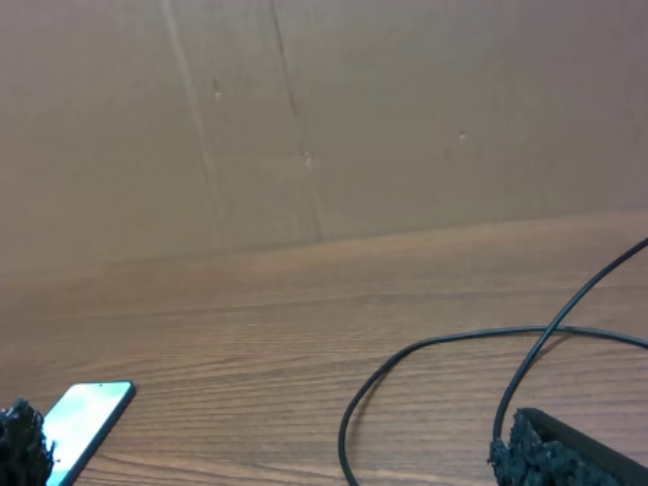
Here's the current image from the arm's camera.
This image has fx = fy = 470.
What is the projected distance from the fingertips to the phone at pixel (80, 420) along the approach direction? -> Roughly 24.1cm.
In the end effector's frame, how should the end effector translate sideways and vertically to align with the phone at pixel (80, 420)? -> 18.1cm left; 22.9cm down.
